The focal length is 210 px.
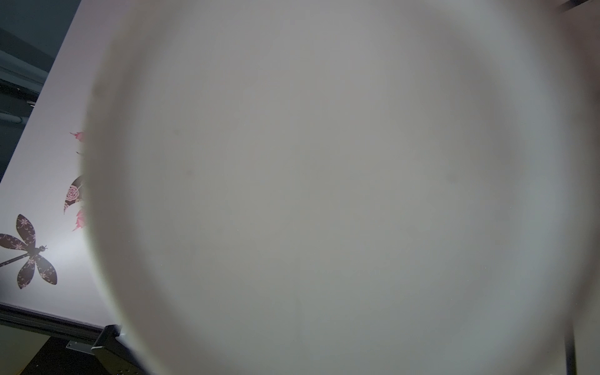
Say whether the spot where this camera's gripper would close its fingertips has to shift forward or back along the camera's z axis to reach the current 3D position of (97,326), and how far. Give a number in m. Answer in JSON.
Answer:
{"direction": "forward", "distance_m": 0.564}

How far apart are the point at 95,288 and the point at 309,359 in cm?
89.8

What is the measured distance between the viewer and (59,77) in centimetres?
60.7

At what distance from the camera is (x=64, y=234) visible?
2.061 feet

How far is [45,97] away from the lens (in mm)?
603

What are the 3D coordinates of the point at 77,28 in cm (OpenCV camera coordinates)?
(-62.2, -40.8, 61.0)

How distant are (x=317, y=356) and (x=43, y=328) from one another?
1009 millimetres

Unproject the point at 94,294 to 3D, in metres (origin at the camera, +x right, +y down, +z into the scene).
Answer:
(-0.611, 0.339, 0.653)

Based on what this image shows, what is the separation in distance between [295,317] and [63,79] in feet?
2.983

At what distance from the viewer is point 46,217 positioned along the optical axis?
61.6 centimetres

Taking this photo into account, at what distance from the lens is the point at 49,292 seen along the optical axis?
62.8 centimetres

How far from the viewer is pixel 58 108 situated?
610mm

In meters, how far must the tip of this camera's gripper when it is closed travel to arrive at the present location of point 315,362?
0.038

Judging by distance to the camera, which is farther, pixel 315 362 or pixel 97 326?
pixel 97 326

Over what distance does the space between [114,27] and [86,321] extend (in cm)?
84.6

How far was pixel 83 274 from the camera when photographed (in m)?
0.644

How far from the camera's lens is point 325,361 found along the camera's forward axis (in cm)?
11.2

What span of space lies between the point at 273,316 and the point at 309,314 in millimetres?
20

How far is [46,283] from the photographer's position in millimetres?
624

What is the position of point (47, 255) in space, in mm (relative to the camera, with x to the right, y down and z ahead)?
(-721, 215, 621)

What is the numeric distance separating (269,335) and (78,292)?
0.866 m
